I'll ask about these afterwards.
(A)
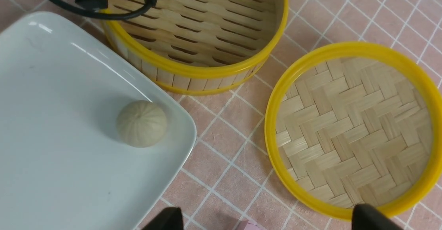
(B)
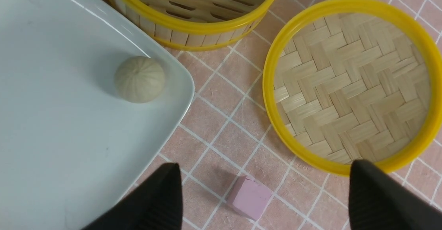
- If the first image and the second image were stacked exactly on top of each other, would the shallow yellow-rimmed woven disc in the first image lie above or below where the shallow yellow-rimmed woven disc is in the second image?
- below
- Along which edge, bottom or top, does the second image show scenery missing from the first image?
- bottom
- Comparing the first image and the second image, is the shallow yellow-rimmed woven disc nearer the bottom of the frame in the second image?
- no
